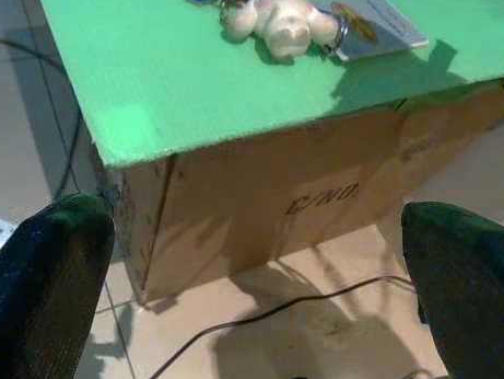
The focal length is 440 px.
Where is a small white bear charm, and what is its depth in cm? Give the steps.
Location: (280, 15)
Edges: (244, 5), (327, 44)
Size in the image = √((327 - 244)² + (44 - 5)²) = 92 px
Actual size ≈ 4.3 cm
Distance from the camera = focal length · actual size / size in the image = 440 · 4.3 / 92 = 20.6 cm
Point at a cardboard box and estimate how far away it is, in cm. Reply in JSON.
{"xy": [204, 215], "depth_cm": 45.5}
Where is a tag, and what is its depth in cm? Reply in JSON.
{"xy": [377, 32], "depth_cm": 22.6}
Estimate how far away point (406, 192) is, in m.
0.753
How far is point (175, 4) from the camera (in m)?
0.206
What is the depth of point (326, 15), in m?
0.199
